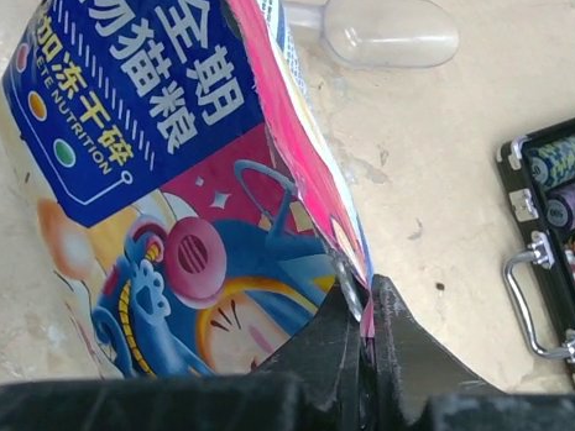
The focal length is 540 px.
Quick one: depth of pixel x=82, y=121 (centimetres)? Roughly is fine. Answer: 21
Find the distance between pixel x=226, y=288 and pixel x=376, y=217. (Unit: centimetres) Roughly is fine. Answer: 28
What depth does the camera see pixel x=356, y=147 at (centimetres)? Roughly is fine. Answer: 45
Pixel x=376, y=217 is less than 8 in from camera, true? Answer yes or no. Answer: no
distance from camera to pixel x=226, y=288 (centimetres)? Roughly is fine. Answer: 18
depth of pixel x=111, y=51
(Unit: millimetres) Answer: 188
